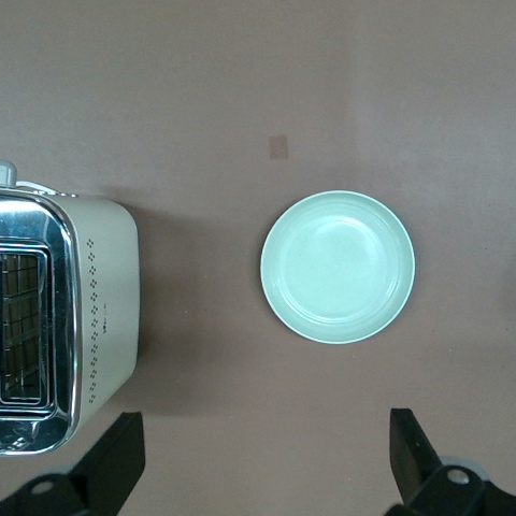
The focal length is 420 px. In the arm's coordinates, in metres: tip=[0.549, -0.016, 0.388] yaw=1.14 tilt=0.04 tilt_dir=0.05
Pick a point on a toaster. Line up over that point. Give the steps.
Toaster: pixel (99, 302)
Going straight down, the gripper lands at: (283, 274)
Gap right in the picture ~ -0.185 m
Gap up in the picture ~ -0.006 m
Picture right, in the arm's axes = (cos(yaw), sin(yaw)) = (cos(1.14), sin(1.14)) = (0.418, 0.909)
Picture up, in the arm's axes = (-sin(yaw), cos(yaw)) = (-0.909, 0.418)
Move = gap right * picture right + gap up * picture up = -0.185 * (0.418, 0.909) + (-0.006) * (-0.909, 0.418) = (-0.072, -0.171) m
New position = tip + move = (0.549, -0.016) + (-0.072, -0.171) = (0.477, -0.187) m
Length of the move = sqrt((-0.072)**2 + (-0.171)**2) = 0.186 m
Lined up already (within 0.02 m)? 0.186 >= 0.02, so no
